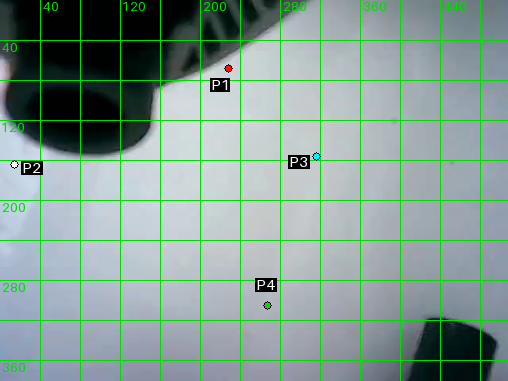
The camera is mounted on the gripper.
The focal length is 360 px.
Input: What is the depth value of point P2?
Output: 21.8 centimetres.
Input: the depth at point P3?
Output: 22.3 centimetres.
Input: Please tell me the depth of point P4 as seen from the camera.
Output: 23.9 centimetres.
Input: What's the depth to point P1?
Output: 21.2 centimetres.
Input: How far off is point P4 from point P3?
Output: 10.3 centimetres.
